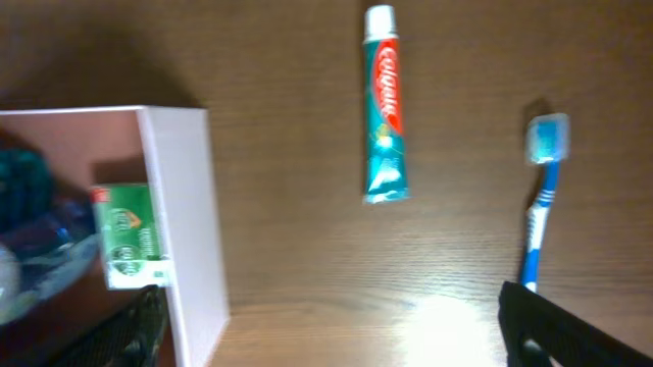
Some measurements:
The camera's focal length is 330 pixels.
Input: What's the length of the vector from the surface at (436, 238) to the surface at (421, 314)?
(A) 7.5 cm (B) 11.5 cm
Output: A
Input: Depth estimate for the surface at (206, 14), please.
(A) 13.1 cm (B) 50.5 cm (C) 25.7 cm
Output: C
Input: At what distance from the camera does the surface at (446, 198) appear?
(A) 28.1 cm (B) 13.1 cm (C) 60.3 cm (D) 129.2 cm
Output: A
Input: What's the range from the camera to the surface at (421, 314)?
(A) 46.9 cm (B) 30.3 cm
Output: B
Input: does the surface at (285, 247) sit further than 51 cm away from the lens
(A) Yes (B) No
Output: B
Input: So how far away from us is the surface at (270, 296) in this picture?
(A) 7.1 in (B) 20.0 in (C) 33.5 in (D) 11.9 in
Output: D
